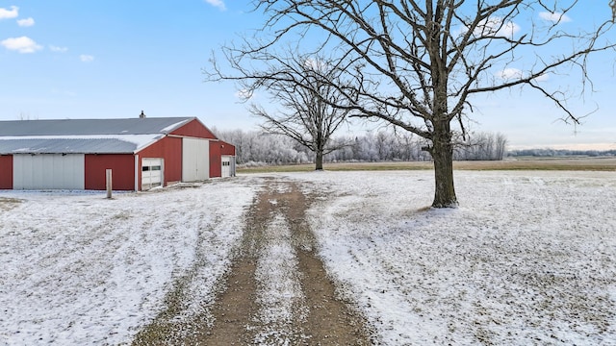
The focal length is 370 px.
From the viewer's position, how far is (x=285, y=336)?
471 cm

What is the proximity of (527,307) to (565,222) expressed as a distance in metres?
6.40

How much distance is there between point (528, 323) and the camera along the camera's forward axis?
5.14 meters

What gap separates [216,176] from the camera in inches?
1181

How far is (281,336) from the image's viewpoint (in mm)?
4715

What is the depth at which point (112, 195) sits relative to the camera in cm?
1786

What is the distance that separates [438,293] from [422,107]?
734cm

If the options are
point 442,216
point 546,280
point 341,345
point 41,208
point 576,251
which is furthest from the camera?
point 41,208

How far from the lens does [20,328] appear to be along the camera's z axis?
5059 millimetres

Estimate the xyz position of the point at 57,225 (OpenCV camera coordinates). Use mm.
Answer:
(-7480, 1565, 11016)

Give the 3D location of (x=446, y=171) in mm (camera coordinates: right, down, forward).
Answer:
(4597, -48, 12289)

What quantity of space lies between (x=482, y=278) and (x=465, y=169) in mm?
35470

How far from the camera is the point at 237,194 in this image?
57.4ft

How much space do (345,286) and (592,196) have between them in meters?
13.8

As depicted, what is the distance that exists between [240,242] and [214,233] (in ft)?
4.31

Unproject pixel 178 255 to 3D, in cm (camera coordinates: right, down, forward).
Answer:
(-290, 184, 827)

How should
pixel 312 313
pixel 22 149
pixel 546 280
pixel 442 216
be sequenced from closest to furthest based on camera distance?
pixel 312 313
pixel 546 280
pixel 442 216
pixel 22 149

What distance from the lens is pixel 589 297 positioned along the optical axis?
6023 millimetres

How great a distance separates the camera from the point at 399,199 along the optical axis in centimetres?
1494

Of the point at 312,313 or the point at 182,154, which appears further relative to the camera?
the point at 182,154

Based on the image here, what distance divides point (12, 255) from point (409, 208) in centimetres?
1121

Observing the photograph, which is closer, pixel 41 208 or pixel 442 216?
pixel 442 216
